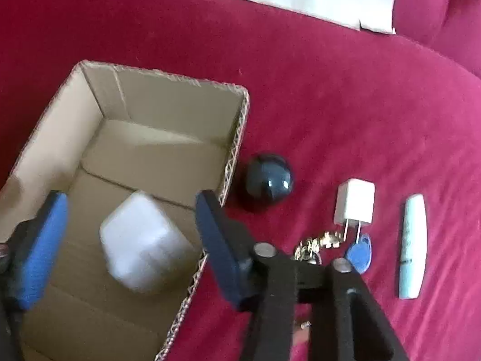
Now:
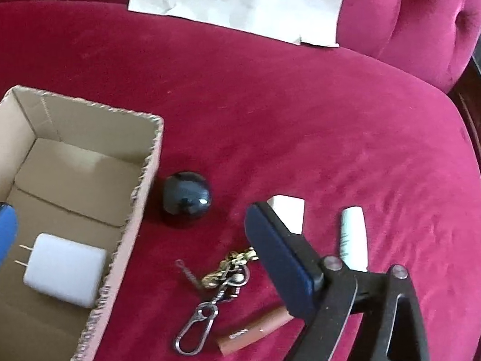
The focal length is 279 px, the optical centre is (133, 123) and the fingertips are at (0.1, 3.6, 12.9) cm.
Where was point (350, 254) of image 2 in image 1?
[411, 244]
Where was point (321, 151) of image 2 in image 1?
[385, 138]
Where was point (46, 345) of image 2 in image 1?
[117, 341]
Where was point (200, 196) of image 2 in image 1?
[283, 179]
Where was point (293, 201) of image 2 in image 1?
[366, 186]
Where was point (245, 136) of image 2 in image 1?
[315, 120]
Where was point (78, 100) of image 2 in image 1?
[157, 74]
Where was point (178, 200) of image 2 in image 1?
[260, 183]
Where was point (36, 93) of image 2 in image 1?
[108, 69]
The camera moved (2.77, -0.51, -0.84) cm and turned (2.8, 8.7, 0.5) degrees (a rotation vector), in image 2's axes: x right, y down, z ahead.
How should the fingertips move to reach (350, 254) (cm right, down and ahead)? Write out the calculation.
Match in image 1: (411, 244)
Lens distortion: too large to triangulate
Depth by eye ~ 15.7 cm
Right of the camera ~ 17.6 cm
Down from the camera ~ 10.6 cm
Offset = (right, down, depth) - fingertips = (17.6, 10.6, 15.7) - (0.1, 3.6, 12.9) = (17.5, 7.0, 2.8) cm
Is that point where the fingertips would close? no
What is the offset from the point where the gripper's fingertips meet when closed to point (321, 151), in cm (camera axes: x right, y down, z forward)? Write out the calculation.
Match in image 1: (385, 138)
Lens distortion: too large to triangulate
Depth by eye ~ 23.0 cm
Right of the camera ~ 18.6 cm
Down from the camera ~ 2.7 cm
Offset = (right, down, depth) - fingertips = (18.6, 2.7, 23.0) - (0.1, 3.6, 12.9) = (18.5, -0.9, 10.1) cm
Is that point where the fingertips would close? no
